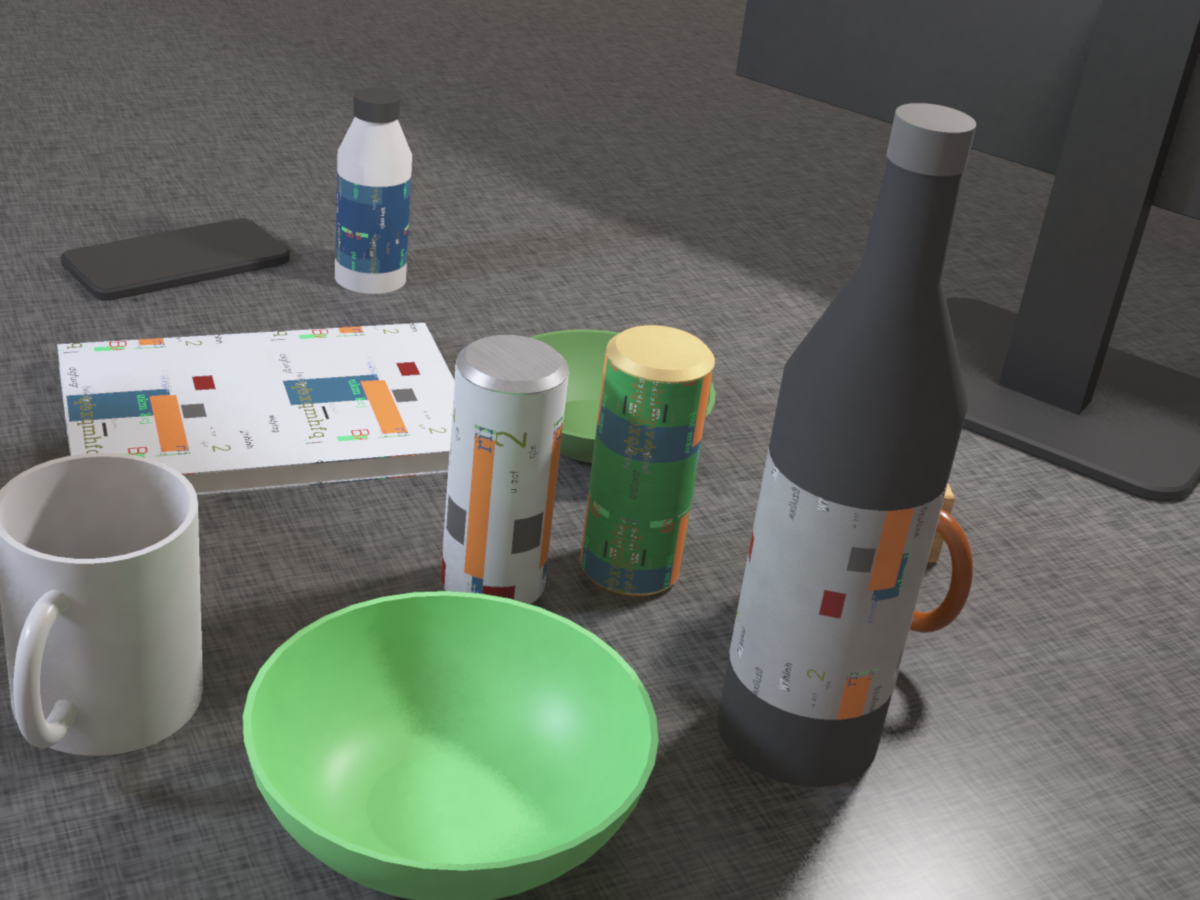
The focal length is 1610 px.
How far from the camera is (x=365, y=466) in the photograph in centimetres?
89.4

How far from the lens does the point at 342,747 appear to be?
27.50 inches

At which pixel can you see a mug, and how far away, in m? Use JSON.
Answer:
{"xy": [101, 607], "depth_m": 0.653}

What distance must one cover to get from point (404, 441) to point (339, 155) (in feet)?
0.807

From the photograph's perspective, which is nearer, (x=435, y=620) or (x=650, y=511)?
(x=435, y=620)

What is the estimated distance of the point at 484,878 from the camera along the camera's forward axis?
1.947 ft

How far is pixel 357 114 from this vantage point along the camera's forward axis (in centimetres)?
104.0

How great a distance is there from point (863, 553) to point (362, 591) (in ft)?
0.904

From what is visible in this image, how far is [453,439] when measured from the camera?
76.9cm

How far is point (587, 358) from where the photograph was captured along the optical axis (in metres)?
1.000

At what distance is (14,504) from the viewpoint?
0.685m

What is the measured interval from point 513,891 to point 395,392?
0.407m

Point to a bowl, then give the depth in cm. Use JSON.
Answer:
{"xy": [449, 743], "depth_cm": 71.7}

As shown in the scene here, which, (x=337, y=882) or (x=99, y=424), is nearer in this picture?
(x=337, y=882)

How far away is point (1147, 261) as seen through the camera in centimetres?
128.6

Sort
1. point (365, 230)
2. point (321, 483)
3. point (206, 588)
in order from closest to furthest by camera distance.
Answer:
point (206, 588) < point (321, 483) < point (365, 230)

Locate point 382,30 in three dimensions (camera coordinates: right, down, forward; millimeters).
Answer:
(-212, -409, 1573)

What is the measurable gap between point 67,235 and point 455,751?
57.9cm

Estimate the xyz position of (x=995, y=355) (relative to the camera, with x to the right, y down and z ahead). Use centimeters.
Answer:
(26.8, -6.4, 109.2)
